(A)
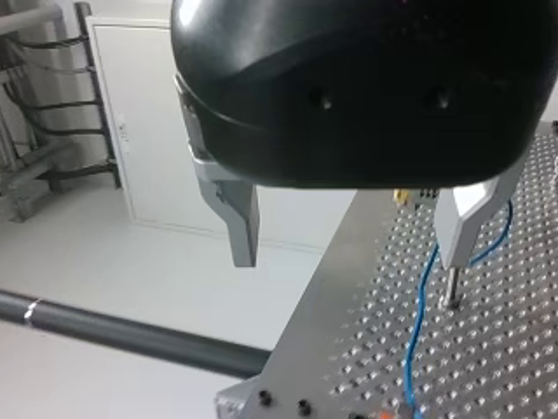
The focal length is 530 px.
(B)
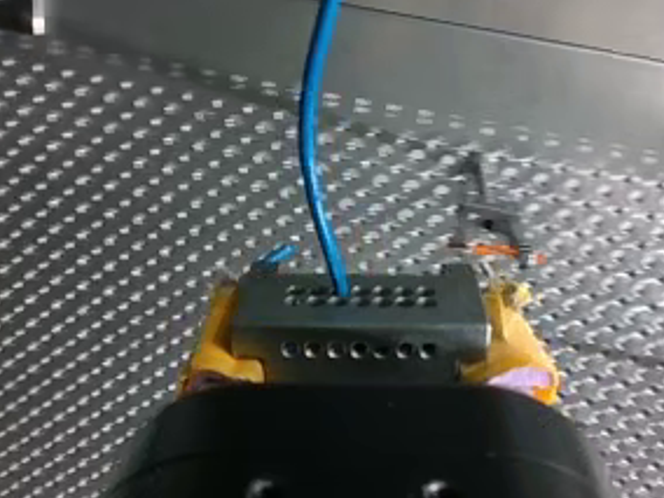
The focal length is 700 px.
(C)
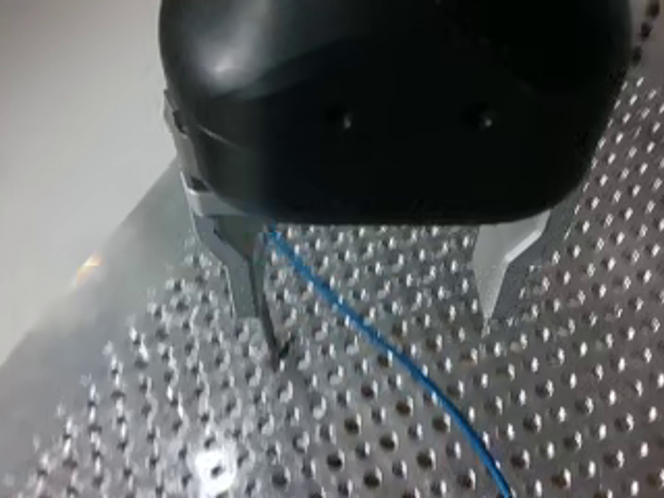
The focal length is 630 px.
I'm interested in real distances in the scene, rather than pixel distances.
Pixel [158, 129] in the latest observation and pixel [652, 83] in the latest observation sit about 0.37 metres from each other.
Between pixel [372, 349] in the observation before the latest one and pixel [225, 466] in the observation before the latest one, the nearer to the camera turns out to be pixel [225, 466] in the observation before the latest one.
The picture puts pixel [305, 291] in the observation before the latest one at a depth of 0.13 metres.
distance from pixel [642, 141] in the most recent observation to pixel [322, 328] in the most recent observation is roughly 0.25 metres
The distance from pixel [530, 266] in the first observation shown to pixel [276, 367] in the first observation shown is 0.28 metres.
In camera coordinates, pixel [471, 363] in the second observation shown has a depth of 0.12 metres.
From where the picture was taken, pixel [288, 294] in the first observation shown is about 1.62 metres away.
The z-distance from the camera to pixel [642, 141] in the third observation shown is 0.42 metres.
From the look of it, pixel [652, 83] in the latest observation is 0.45 metres from the camera.
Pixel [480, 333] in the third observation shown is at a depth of 0.35 metres.
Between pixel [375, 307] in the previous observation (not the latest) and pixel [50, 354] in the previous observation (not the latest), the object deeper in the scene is pixel [50, 354] in the previous observation (not the latest).
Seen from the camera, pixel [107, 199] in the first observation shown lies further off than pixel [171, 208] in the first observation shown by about 0.30 metres.
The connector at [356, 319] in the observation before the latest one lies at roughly 0.12 metres from the camera.
